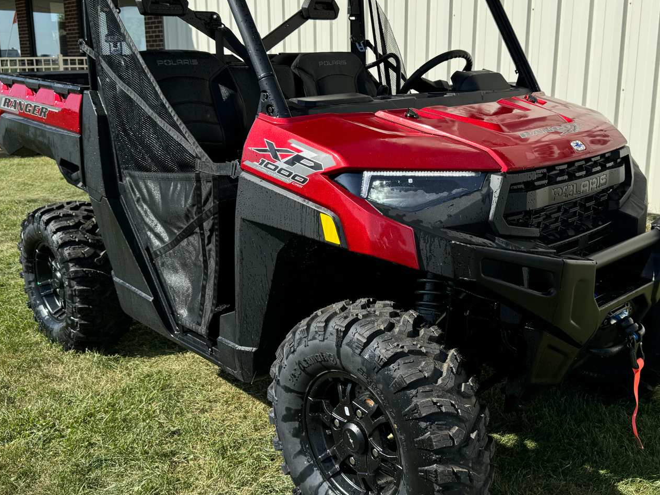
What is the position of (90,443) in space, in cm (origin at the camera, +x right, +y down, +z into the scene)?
(-96, 79, 307)

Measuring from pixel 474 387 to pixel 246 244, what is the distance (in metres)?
0.93

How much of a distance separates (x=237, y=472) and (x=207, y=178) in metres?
1.11

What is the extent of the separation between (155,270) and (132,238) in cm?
20

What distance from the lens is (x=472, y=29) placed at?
23.7 feet

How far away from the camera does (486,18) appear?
23.4ft

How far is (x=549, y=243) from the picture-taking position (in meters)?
2.42

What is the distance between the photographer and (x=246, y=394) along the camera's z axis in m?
3.47

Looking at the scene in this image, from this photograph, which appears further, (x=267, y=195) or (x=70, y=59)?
(x=70, y=59)

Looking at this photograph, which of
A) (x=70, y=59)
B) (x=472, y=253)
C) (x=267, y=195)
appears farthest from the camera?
(x=70, y=59)

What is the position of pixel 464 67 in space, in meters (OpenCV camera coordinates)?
(0.65, -0.87, 3.48)

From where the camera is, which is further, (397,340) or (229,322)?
(229,322)

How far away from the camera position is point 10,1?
18891 millimetres

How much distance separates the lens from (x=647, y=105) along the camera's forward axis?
618cm

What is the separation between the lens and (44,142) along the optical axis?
383cm

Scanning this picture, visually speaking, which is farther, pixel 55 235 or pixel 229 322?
pixel 55 235

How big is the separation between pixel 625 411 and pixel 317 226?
70.3 inches

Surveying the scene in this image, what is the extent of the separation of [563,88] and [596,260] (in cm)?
497

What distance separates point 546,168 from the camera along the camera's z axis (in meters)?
2.36

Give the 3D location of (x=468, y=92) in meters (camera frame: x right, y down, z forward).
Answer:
(0.58, -0.65, 3.03)

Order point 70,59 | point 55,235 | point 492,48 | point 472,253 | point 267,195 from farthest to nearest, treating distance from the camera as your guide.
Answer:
point 70,59, point 492,48, point 55,235, point 267,195, point 472,253

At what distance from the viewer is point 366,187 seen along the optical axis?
7.34 feet

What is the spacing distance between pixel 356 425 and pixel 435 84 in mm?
1886
